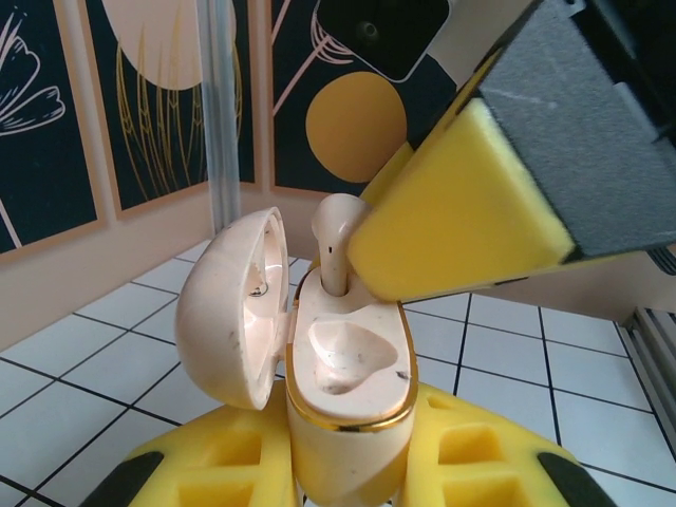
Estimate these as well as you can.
Operator: farther from camera: the surface at x=411, y=353 or the surface at x=171, y=49?
Robot: Of the pair the surface at x=411, y=353 and the surface at x=171, y=49, the one farther out is the surface at x=171, y=49.
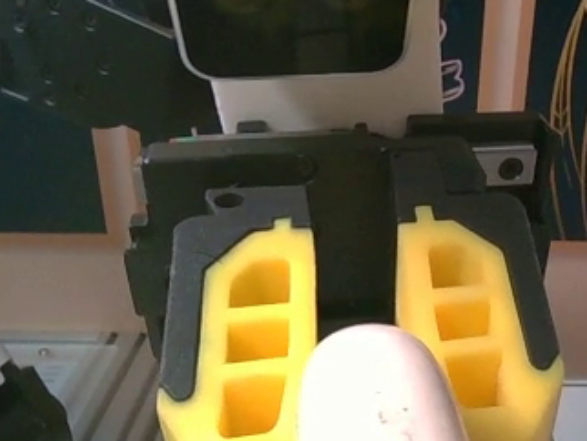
Operator: farther from camera: the surface at x=279, y=430 or the surface at x=473, y=50?
Robot: Of the pair the surface at x=279, y=430 and the surface at x=473, y=50, the one farther out is the surface at x=473, y=50.
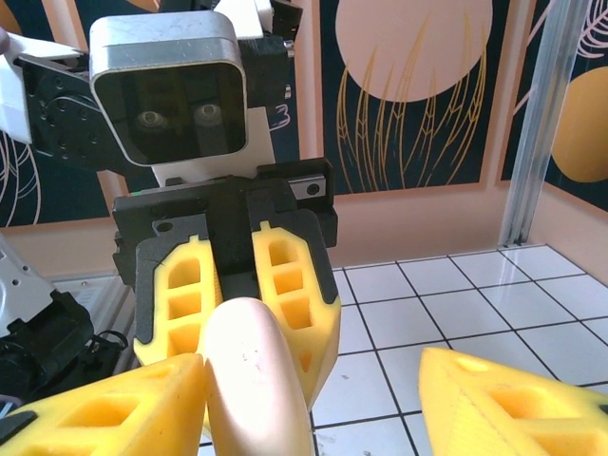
Operator: farther from camera: the surface at x=150, y=325 or the case @ x=252, y=371?
Robot: Of the pair the surface at x=150, y=325 and the case @ x=252, y=371, the one farther out is the surface at x=150, y=325.
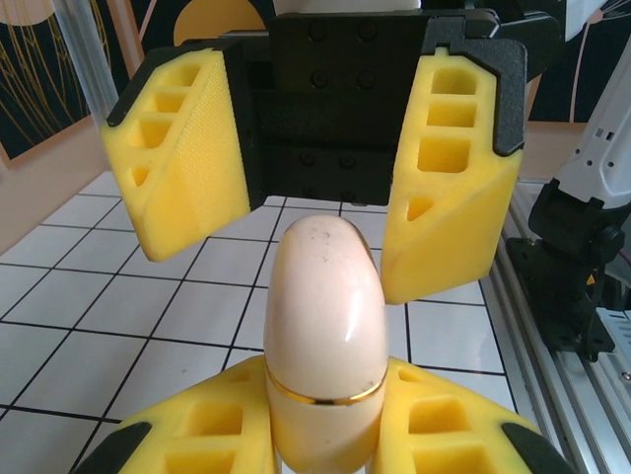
Operator: farther from camera: the surface at x=202, y=288 or the charging case @ x=320, y=307?
Robot: Of the pair the surface at x=202, y=288 and the charging case @ x=320, y=307, the one farther out is the surface at x=202, y=288.
